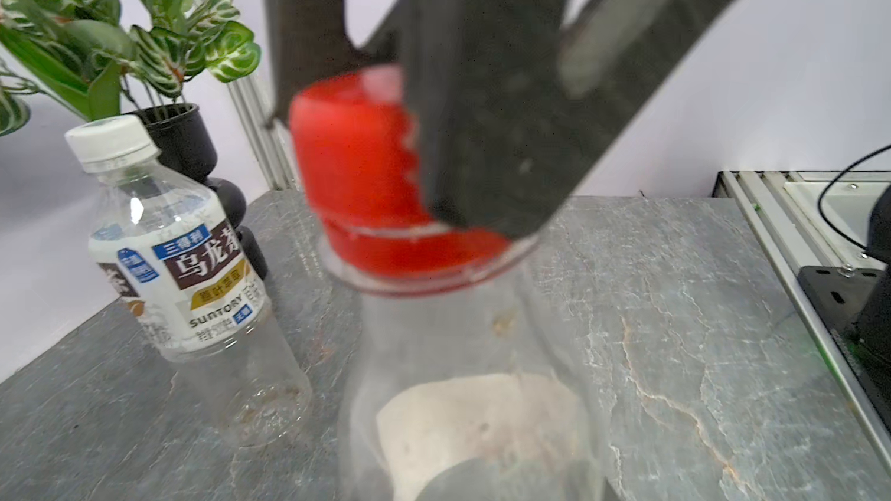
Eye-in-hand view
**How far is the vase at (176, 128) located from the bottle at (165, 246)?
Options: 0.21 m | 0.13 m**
0.21 m

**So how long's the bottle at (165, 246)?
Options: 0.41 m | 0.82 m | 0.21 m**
0.21 m

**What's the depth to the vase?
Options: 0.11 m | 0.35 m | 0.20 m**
0.35 m

